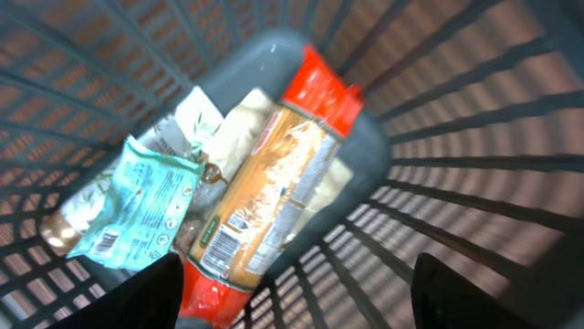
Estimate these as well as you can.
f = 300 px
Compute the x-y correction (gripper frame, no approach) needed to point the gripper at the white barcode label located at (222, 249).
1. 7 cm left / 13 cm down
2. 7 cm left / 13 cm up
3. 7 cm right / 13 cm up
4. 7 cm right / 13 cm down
1.
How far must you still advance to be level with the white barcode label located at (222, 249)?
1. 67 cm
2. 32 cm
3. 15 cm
3.
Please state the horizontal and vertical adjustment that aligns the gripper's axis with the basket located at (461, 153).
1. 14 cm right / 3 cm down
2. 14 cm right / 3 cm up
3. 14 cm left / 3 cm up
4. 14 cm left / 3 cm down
1.
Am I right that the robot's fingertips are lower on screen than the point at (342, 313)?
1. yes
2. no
2.
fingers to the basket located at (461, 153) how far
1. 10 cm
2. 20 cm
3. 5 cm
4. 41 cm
2.
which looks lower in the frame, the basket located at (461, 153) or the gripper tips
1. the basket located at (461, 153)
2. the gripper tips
2.
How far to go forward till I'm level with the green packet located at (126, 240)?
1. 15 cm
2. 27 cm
1.
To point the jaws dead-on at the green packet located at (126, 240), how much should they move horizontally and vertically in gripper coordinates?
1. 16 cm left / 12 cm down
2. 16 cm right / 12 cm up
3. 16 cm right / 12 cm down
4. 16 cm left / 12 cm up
1.
